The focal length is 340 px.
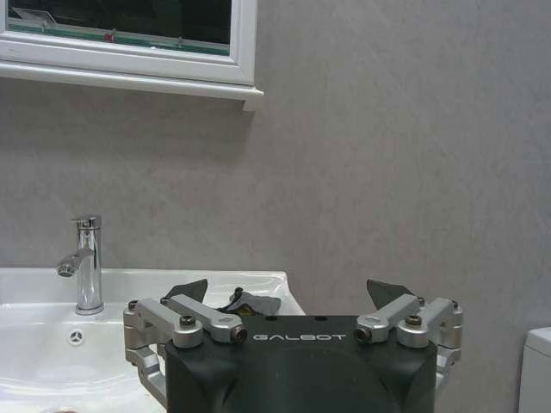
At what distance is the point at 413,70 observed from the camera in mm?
799

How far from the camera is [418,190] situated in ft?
2.690

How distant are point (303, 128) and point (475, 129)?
1.463 feet

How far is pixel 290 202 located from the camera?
0.775 m

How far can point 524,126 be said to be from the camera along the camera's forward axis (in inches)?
33.52

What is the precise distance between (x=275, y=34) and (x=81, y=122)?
0.458 metres

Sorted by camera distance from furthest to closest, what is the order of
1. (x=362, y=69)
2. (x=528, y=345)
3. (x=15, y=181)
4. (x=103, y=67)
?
(x=528, y=345)
(x=362, y=69)
(x=15, y=181)
(x=103, y=67)

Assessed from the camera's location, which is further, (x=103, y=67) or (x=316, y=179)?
(x=316, y=179)

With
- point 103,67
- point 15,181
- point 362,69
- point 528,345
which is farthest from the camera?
point 528,345

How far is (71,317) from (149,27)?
564 mm

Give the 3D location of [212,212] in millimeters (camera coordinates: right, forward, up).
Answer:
(-129, 746, -5)

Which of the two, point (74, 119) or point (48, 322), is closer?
point (48, 322)

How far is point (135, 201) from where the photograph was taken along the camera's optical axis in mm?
716

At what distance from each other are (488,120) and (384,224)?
14.92 inches

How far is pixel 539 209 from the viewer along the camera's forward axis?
34.21 inches

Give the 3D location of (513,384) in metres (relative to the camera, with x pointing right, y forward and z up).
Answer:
(0.654, 0.890, -0.469)

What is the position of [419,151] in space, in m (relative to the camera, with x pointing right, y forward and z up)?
(0.365, 0.814, 0.142)

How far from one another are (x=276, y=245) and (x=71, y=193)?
45.4 cm

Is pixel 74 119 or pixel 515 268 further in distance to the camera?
pixel 515 268

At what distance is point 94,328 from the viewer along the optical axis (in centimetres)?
60.0

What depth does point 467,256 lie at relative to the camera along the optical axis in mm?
849

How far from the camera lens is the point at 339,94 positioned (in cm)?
77.5

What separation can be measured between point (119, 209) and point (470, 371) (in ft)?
3.170
